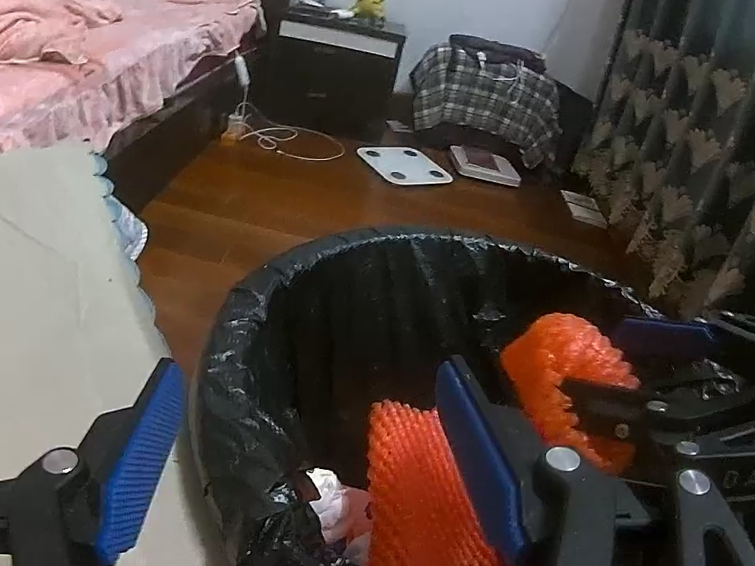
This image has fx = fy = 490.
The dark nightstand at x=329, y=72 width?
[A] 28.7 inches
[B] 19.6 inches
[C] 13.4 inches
[B] 19.6 inches
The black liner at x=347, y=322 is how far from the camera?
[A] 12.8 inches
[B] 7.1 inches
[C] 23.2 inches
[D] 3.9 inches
[A] 12.8 inches
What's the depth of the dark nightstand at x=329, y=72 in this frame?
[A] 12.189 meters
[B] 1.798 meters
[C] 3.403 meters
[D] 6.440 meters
[B] 1.798 meters
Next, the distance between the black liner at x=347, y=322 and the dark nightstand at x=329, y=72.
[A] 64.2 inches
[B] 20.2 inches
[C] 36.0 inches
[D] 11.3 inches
[A] 64.2 inches
